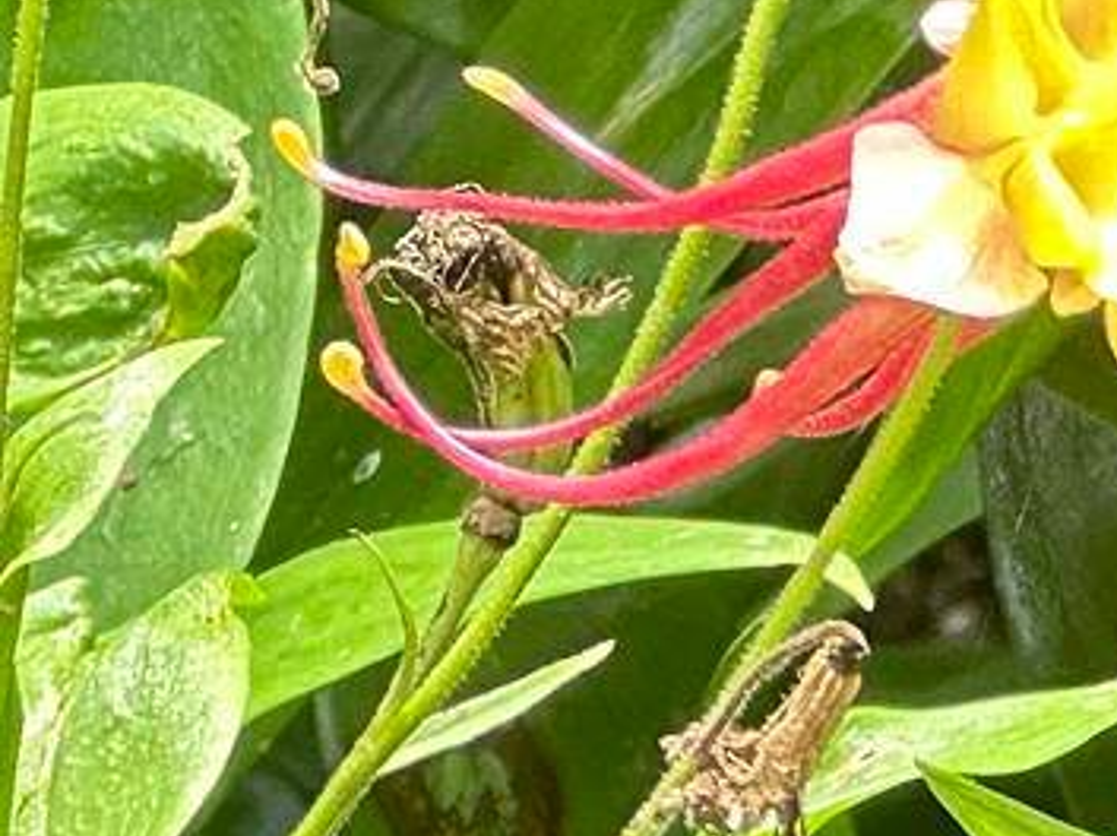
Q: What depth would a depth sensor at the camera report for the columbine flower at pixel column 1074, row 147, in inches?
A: Maybe 11.2 inches.
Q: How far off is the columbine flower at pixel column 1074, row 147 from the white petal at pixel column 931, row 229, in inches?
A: 0.6 inches or so.
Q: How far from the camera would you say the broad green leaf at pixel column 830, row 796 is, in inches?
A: Its depth is about 13.7 inches.
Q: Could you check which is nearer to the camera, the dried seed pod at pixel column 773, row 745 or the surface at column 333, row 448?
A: Should be the dried seed pod at pixel column 773, row 745.
